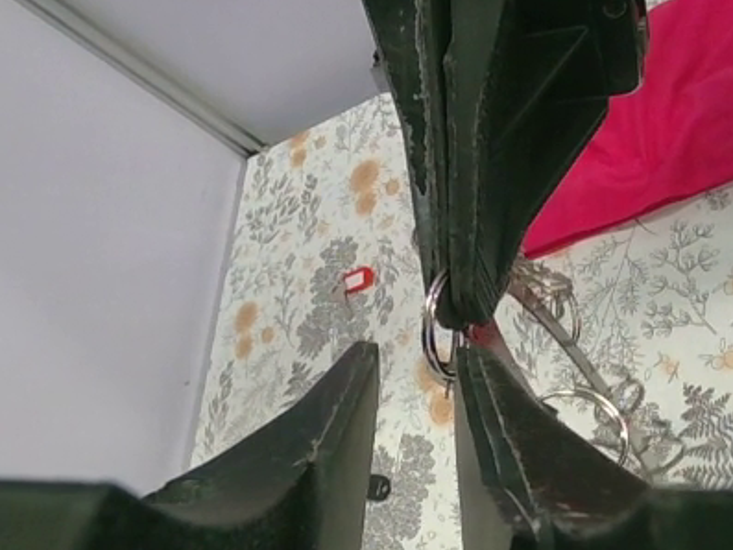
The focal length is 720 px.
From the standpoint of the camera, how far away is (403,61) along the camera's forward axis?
0.493ft

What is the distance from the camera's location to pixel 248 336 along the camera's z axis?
2.825ft

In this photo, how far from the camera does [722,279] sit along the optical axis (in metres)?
0.510

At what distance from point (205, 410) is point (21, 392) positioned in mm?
197

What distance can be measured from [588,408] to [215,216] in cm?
62.4

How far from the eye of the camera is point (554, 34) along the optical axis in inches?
6.68

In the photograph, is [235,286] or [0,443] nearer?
[0,443]

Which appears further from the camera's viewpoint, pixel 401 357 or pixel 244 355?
pixel 244 355

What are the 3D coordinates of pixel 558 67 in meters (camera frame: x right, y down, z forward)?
(0.045, -0.049, 0.166)

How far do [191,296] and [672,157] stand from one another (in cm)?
61.7

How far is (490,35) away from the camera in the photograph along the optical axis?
0.141 m

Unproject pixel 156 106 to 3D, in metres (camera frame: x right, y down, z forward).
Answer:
(-0.276, -0.224, 0.972)

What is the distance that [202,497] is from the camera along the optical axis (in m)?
0.072

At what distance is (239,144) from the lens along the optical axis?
3.463 ft

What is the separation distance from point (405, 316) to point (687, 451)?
0.304 meters

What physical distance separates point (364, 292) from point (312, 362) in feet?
0.303

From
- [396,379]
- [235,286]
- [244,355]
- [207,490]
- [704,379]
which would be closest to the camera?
[207,490]

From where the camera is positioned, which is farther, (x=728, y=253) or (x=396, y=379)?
(x=396, y=379)

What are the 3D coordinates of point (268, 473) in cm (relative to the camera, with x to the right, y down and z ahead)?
(-1.1, 2.2, 8.1)

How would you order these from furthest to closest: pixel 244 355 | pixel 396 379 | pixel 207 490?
1. pixel 244 355
2. pixel 396 379
3. pixel 207 490

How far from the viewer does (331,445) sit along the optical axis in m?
0.090

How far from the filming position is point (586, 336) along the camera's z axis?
0.567 meters

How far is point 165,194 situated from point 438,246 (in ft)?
2.785
